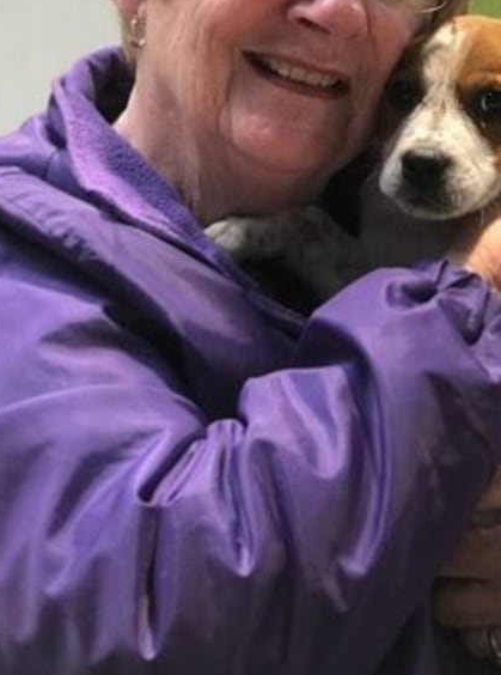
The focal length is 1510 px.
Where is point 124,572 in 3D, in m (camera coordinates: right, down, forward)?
(-0.08, 0.14, 0.93)

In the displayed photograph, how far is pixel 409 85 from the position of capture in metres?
1.28

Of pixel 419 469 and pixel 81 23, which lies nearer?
pixel 419 469

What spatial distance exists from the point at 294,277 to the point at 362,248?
0.24 feet

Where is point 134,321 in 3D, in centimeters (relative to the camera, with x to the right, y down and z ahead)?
(-8, -1, 107)

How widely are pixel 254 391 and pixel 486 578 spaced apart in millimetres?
248

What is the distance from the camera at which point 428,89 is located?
1.29m

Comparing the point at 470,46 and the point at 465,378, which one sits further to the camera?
the point at 470,46

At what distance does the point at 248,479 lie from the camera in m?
0.96

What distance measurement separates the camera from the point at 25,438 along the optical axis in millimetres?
971

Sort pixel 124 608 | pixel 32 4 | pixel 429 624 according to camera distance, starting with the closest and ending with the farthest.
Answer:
pixel 124 608
pixel 429 624
pixel 32 4

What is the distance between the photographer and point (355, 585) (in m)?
0.96

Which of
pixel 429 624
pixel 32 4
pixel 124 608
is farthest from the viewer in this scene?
pixel 32 4

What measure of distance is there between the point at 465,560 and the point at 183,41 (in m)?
0.46

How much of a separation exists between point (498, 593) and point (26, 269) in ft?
1.38

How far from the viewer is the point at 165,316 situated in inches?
41.8

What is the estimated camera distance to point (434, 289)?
1.04 m

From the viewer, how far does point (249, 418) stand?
1.00m

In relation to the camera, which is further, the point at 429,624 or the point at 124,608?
the point at 429,624

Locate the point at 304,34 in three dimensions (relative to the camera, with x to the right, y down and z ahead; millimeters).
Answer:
(42, -238, 1176)

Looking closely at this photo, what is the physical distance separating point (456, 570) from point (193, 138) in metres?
0.40

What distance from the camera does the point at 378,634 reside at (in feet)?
3.24

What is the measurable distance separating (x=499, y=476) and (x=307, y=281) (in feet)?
0.77
